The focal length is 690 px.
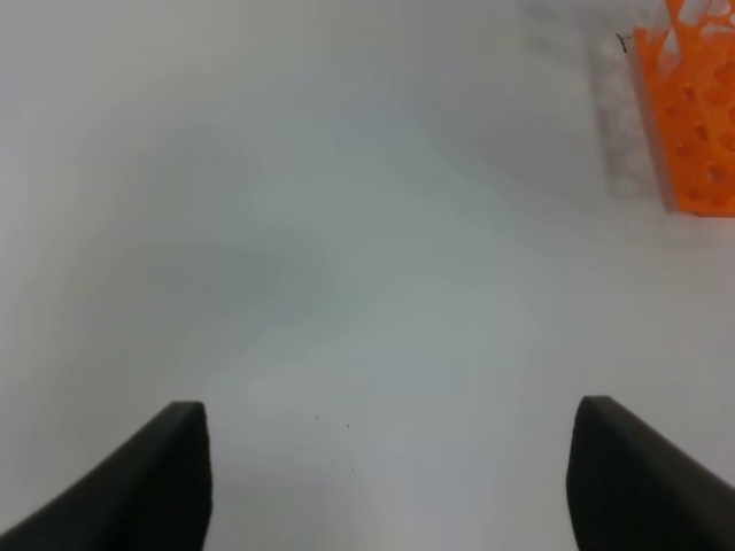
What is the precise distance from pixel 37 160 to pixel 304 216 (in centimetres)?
16.8

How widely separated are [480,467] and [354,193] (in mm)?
180

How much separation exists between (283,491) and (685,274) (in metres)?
0.27

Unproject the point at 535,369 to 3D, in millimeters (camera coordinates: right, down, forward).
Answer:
(90, 50, 387)

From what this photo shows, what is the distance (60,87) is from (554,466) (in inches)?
15.10

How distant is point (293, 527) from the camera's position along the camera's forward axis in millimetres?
342

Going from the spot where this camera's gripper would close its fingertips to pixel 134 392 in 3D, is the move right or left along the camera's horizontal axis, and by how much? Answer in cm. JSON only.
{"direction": "left", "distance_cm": 12.9}

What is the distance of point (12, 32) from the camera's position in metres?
0.48

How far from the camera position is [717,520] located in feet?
0.27

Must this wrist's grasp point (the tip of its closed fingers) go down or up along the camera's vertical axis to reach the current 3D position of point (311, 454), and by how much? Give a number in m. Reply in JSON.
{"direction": "down", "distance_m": 0.059}

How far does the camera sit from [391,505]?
349 mm

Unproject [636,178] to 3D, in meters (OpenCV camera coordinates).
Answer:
(0.168, -0.065, 0.449)

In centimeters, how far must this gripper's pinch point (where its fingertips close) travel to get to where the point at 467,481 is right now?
24.9

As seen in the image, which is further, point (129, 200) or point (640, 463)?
point (129, 200)

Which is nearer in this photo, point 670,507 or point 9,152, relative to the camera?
point 670,507

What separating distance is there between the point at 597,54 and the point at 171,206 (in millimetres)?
312

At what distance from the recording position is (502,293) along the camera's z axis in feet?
1.34

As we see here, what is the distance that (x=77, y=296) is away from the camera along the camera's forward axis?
39.2 cm

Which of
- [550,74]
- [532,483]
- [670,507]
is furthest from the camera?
[550,74]

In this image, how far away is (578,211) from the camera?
1.428 ft

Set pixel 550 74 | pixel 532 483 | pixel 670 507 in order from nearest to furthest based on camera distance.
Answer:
1. pixel 670 507
2. pixel 532 483
3. pixel 550 74

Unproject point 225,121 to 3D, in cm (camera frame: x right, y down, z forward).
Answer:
(-9.6, -10.3, 45.2)

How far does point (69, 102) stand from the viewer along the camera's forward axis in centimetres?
45.3

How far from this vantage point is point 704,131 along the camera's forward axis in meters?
0.41

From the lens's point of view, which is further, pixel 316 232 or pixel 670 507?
pixel 316 232

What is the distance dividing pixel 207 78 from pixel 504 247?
0.23 meters

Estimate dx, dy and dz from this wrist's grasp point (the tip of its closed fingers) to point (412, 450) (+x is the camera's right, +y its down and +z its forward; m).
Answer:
(0.017, 0.059, 0.239)
